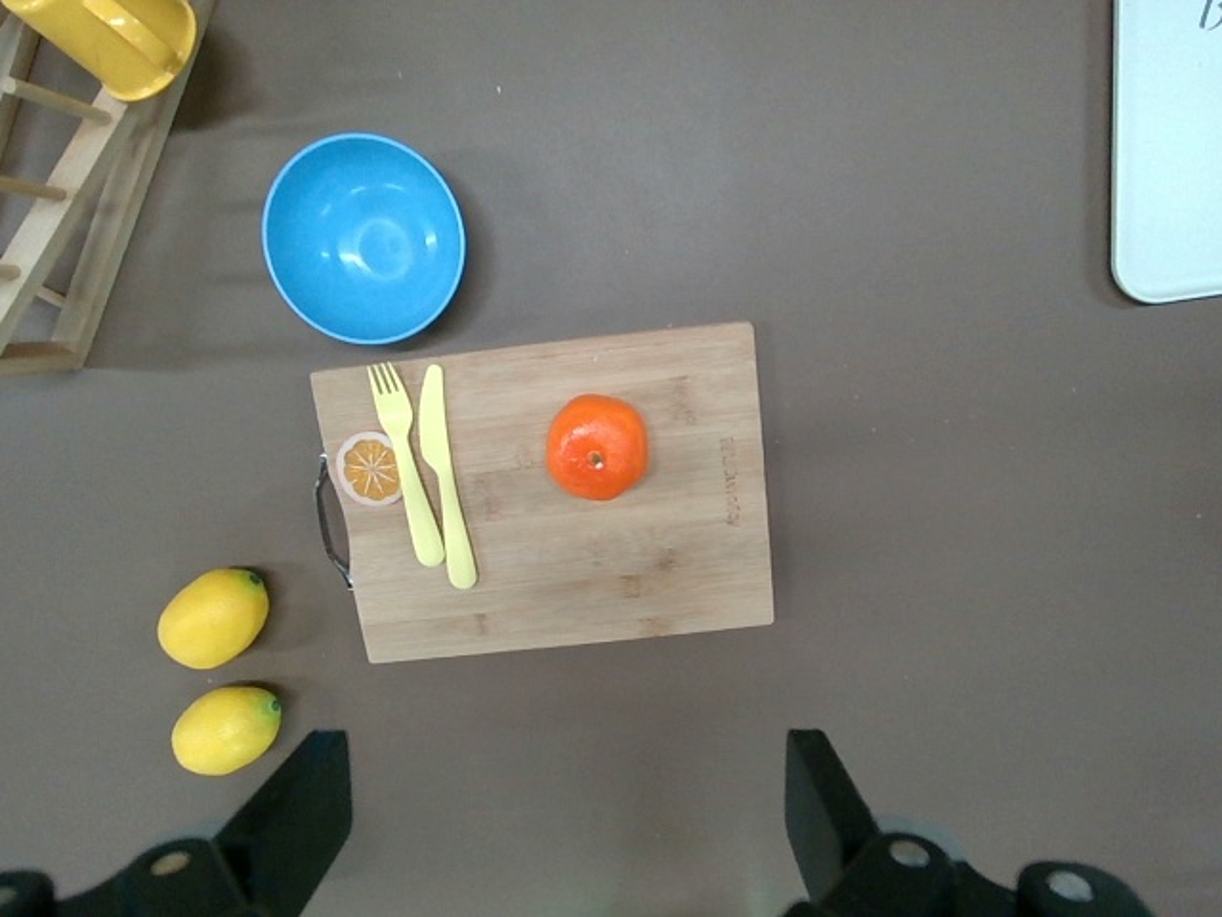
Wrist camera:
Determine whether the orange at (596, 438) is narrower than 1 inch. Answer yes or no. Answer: no
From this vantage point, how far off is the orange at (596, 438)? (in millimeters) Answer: Estimated at 497 millimeters.
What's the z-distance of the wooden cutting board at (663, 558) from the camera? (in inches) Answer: That's 22.5 inches.
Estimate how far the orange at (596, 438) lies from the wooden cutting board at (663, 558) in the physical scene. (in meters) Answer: About 0.128 meters, straight-line.
